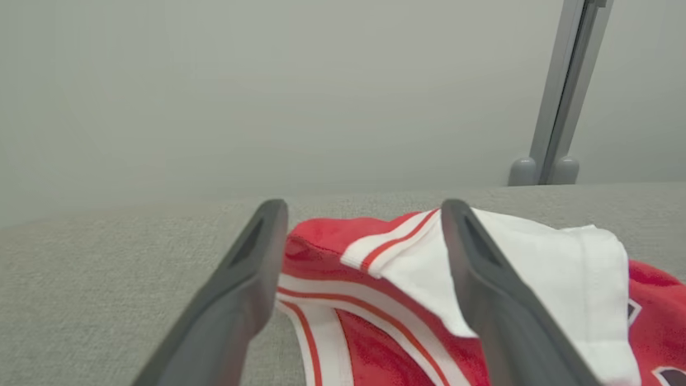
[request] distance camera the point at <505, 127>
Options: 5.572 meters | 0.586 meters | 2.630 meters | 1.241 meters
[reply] 0.586 meters
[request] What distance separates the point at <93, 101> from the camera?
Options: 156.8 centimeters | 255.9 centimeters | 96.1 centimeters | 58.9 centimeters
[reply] 58.9 centimeters
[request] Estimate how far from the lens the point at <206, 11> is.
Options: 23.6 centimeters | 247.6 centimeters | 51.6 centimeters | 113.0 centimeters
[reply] 51.6 centimeters
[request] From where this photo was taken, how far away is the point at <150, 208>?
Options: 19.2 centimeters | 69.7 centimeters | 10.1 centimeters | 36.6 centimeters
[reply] 36.6 centimeters
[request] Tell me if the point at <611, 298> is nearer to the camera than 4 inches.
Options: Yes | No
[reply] No
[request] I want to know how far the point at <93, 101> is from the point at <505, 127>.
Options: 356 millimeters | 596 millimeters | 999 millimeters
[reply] 596 millimeters
